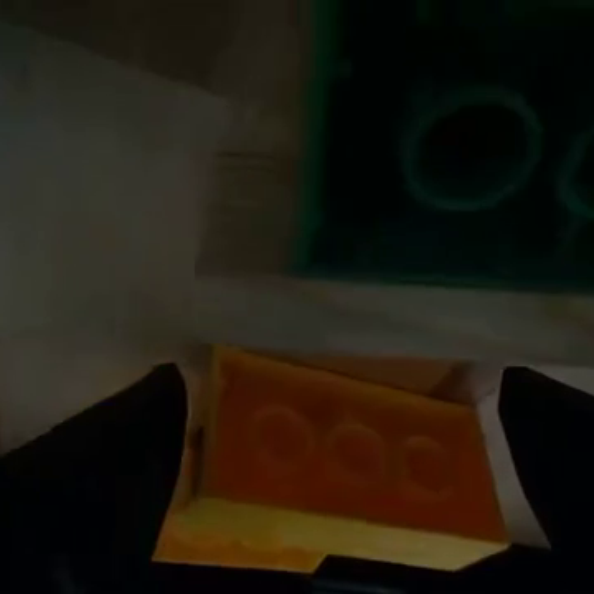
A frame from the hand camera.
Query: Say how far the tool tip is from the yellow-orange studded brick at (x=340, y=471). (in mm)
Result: Roughly 17 millimeters
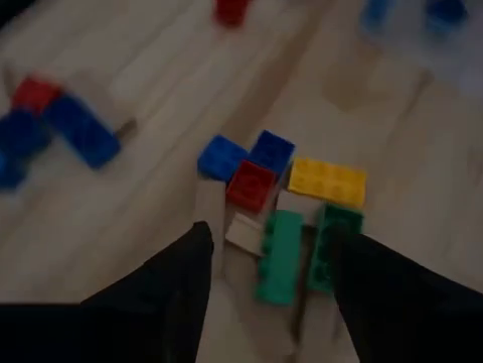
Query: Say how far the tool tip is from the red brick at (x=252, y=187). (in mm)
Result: Roughly 158 millimeters
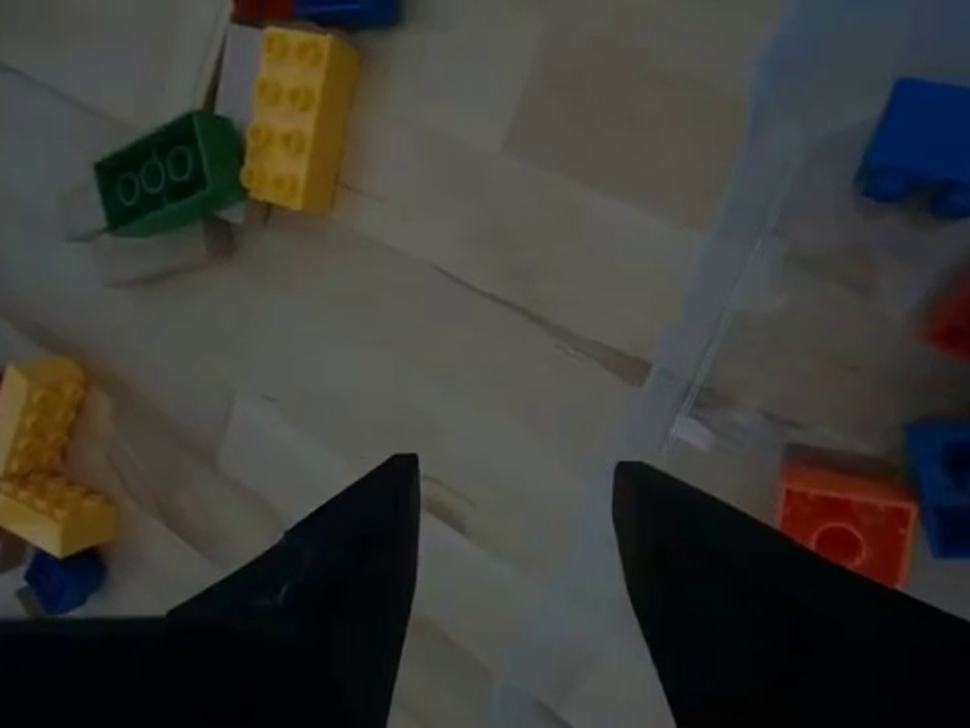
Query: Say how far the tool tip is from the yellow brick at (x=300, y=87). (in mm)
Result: Roughly 193 millimeters
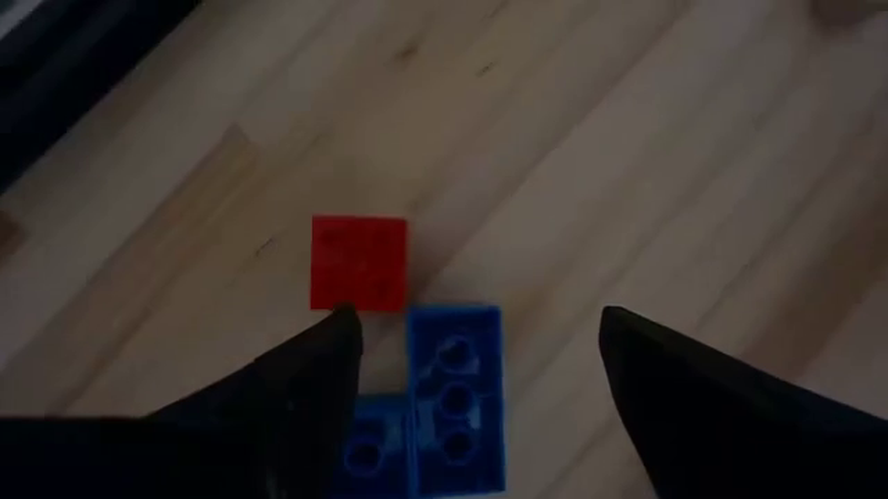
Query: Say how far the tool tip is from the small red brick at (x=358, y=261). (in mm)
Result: Roughly 59 millimeters
